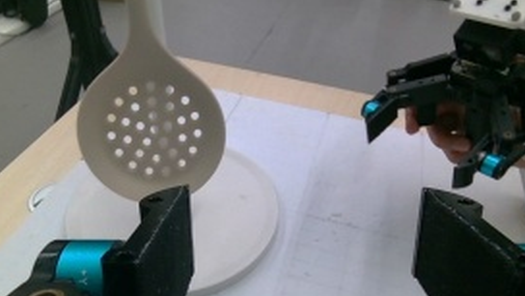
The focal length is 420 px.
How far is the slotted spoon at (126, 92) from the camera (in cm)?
30.6
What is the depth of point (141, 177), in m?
0.33
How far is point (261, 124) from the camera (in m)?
0.55
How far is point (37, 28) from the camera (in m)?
2.03
